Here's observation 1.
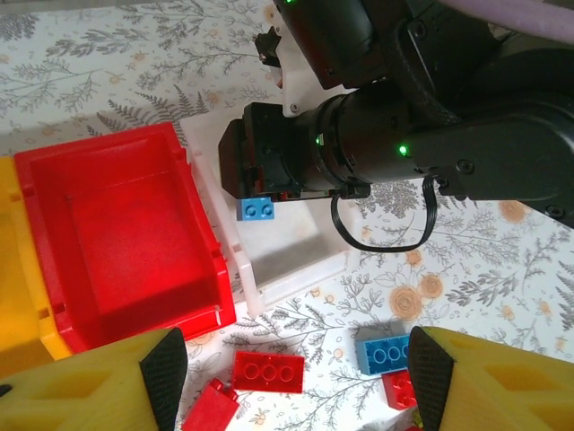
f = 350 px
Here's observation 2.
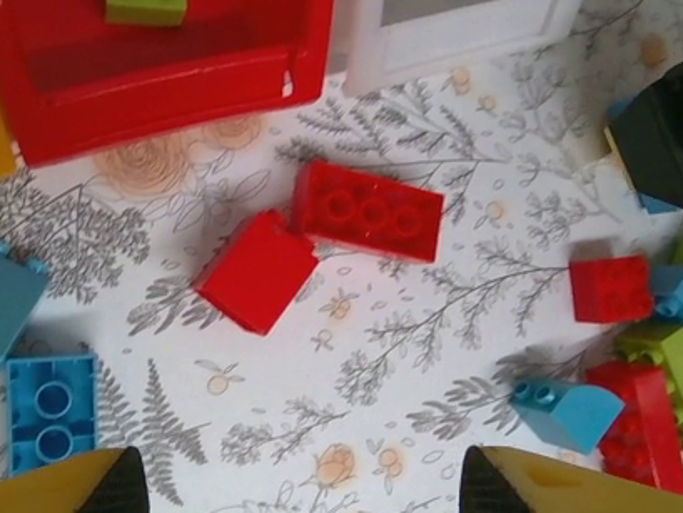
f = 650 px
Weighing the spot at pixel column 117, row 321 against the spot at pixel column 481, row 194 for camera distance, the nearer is the spot at pixel column 117, row 321.
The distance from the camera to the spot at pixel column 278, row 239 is 26 cm.
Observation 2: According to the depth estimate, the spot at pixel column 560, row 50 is 35 cm from the camera.
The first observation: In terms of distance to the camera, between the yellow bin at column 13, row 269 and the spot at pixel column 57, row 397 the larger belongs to the yellow bin at column 13, row 269.
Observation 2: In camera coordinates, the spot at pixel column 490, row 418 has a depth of 32 cm.
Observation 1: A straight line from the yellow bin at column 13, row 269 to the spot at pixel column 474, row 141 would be 36 cm long.
